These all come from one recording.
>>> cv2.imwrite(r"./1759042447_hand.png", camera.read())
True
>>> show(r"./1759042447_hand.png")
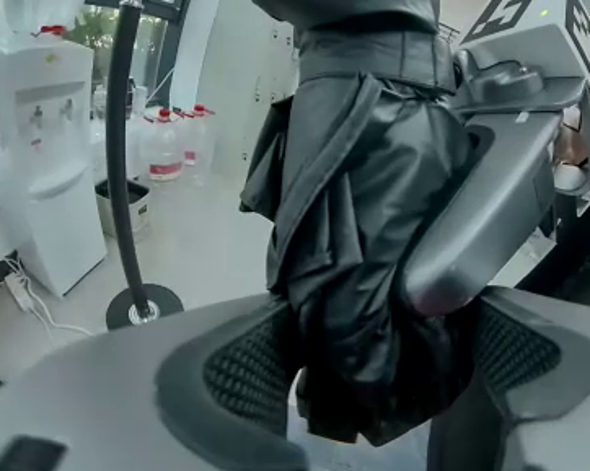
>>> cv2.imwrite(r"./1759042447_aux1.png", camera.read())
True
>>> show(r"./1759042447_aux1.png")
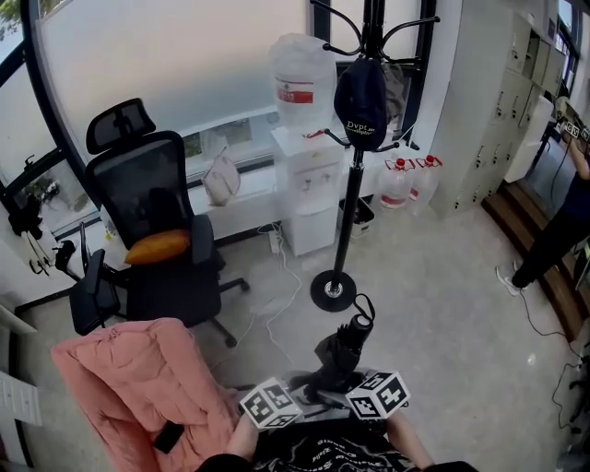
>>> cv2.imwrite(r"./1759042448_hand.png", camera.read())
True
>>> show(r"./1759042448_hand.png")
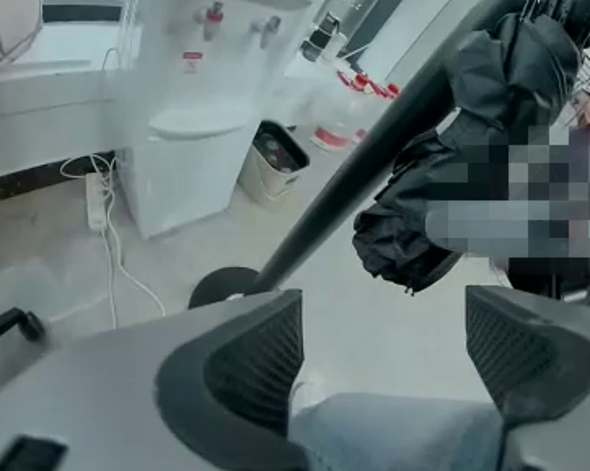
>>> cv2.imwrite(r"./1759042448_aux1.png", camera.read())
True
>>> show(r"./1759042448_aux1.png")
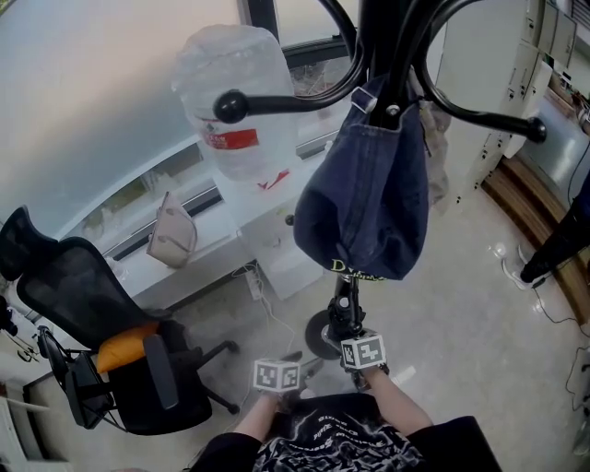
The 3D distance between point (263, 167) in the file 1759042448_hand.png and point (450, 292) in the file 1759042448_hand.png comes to 98 cm.
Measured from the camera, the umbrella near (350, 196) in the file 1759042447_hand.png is 9 cm away.
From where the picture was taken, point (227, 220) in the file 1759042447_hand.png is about 148 cm away.
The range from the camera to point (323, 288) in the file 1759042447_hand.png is 10 cm.
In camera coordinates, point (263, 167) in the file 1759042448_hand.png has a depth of 83 cm.
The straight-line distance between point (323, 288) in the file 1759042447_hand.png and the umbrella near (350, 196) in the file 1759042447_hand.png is 4 cm.
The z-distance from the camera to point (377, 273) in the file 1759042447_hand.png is 9 cm.
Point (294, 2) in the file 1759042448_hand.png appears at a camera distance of 32 cm.
